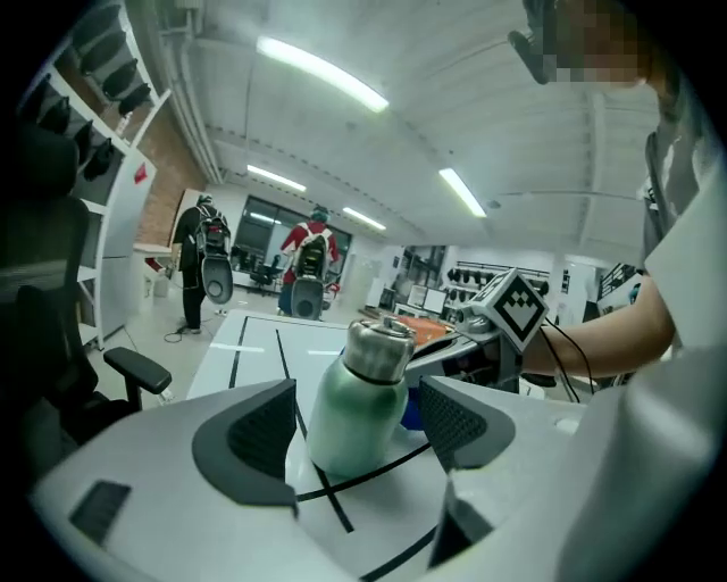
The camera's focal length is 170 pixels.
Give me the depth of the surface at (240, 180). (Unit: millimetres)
3431 mm
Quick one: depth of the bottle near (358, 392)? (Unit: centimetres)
11.0 cm
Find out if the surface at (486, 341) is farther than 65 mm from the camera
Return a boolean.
true
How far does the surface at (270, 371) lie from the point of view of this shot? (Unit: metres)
0.236 m
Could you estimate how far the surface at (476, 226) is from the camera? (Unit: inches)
127.1 in
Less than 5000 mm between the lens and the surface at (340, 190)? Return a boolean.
true
